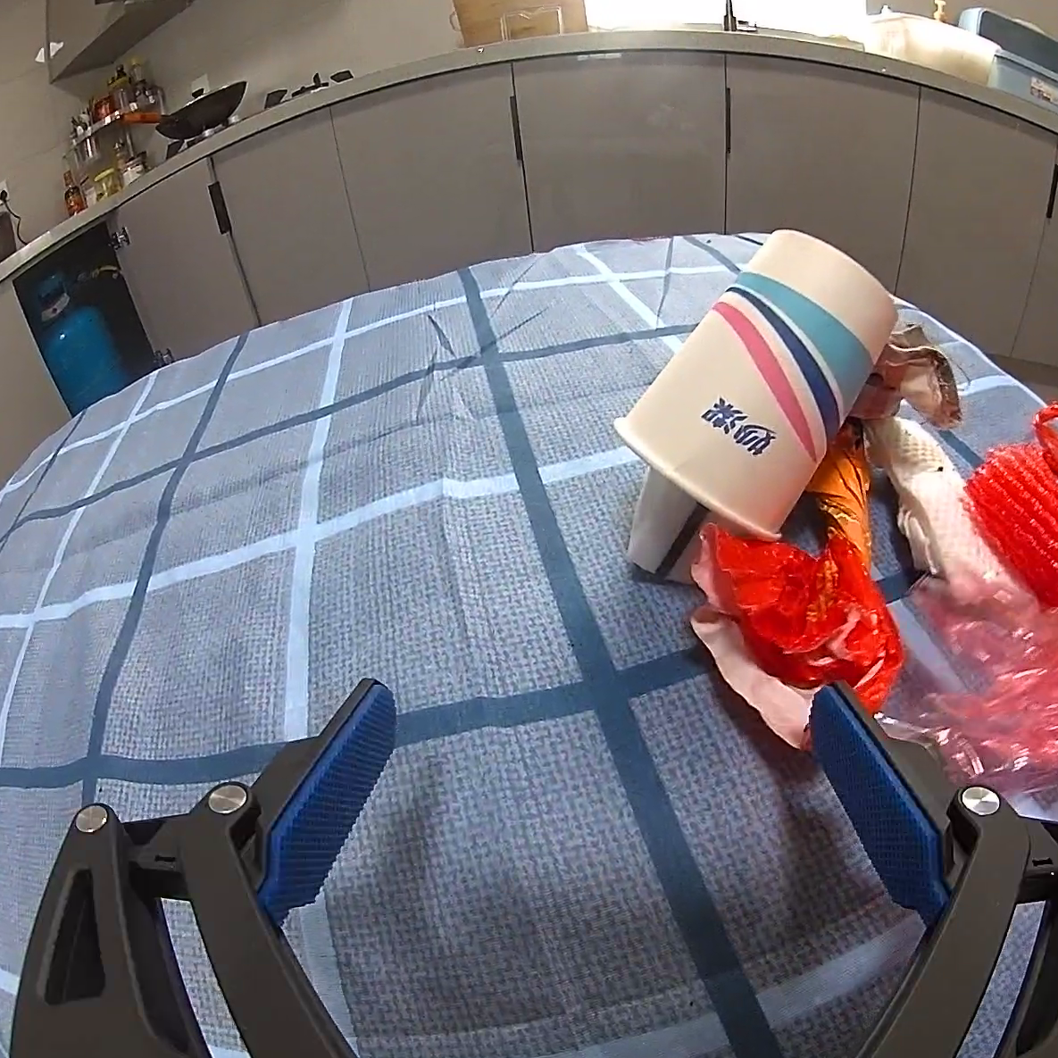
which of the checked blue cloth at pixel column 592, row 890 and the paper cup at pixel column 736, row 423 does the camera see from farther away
the paper cup

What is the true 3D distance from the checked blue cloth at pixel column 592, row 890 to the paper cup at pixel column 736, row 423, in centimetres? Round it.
approximately 13 cm

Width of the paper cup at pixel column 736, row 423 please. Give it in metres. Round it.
approximately 0.05 m

